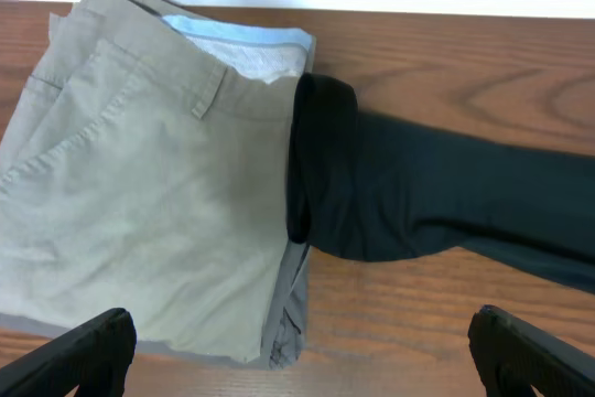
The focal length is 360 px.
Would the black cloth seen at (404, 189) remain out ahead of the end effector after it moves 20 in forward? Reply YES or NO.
NO
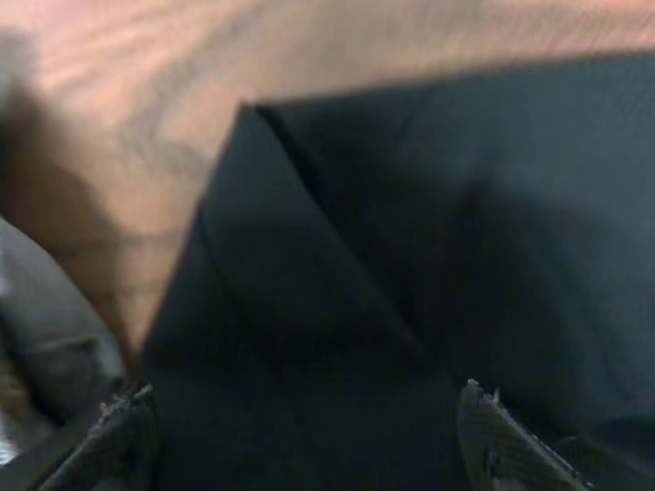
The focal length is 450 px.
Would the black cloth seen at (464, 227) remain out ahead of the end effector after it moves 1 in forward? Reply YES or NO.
YES
